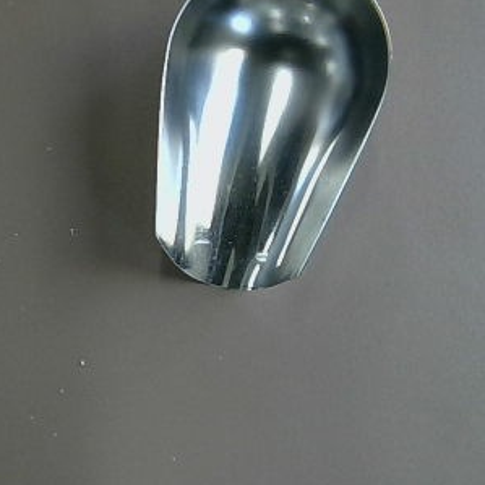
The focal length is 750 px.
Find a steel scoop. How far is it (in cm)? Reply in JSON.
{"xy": [279, 39], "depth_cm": 34.0}
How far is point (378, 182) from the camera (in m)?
0.354
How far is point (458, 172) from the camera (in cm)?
35.2
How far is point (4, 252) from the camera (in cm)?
36.0
